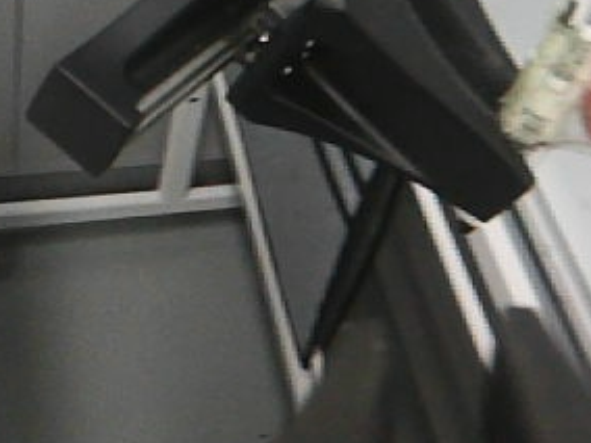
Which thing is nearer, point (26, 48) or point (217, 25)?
point (217, 25)

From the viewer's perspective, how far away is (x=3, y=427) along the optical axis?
1.246 metres

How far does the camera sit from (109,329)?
1338mm

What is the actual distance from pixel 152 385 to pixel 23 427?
0.147m

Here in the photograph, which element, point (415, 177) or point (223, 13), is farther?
point (415, 177)

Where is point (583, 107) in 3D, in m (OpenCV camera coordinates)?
(0.064, -0.025, 0.220)

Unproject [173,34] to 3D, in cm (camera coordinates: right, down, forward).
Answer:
(-2.5, -3.8, 20.9)

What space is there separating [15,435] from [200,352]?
0.227 meters

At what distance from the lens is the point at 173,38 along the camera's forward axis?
0.211 meters

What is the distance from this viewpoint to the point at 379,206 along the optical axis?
673 mm

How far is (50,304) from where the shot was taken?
4.423 feet

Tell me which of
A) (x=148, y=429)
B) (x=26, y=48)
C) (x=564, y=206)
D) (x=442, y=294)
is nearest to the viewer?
(x=564, y=206)

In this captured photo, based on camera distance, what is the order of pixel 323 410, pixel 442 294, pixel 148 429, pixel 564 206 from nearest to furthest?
pixel 323 410 → pixel 564 206 → pixel 442 294 → pixel 148 429

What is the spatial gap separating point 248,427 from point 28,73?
1.601 feet

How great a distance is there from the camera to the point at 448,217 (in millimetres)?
584

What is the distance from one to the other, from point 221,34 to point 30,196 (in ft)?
3.812

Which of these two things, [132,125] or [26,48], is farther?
[26,48]

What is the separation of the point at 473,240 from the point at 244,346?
846 millimetres

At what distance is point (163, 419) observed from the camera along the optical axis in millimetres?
1279

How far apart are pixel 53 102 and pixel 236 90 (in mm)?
47

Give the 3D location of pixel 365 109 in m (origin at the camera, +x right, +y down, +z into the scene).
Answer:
(0.016, -0.026, 0.239)

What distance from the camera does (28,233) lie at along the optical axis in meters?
1.397

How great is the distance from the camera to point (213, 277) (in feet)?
4.609
